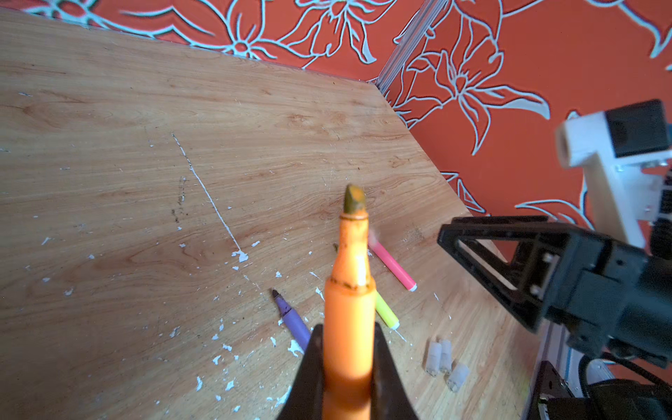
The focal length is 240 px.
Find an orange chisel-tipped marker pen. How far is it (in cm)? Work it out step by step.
Pixel: (351, 285)
Opposite edges: (325, 302), (375, 303)
Apparent span = sqrt((375 - 325)^2 + (303 - 302)^2) = 50 px
Real span ≈ 1.4 cm
Depth = focal length * real span / apparent span = 240 * 1.4 / 50 = 6.7 cm
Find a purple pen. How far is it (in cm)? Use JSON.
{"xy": [292, 321], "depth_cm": 24.0}
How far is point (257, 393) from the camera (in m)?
0.205
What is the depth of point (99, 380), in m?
0.167
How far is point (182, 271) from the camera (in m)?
0.226
